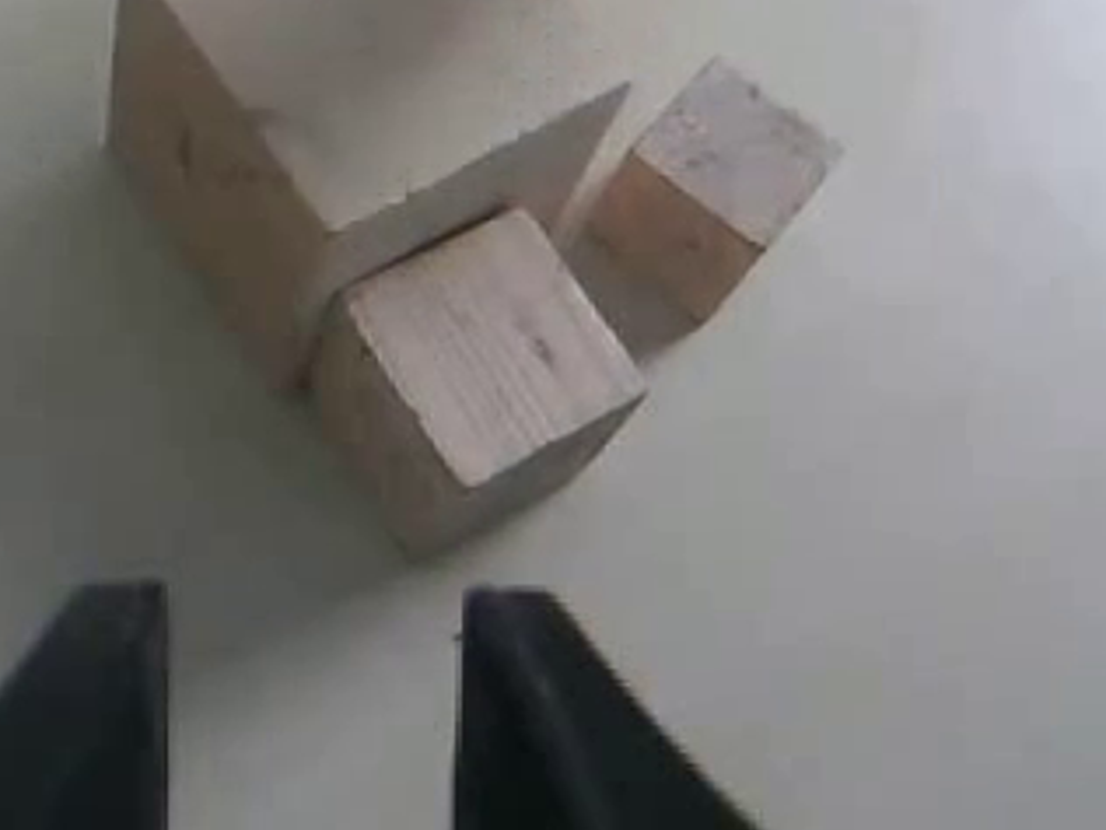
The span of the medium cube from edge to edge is 6.5 cm.
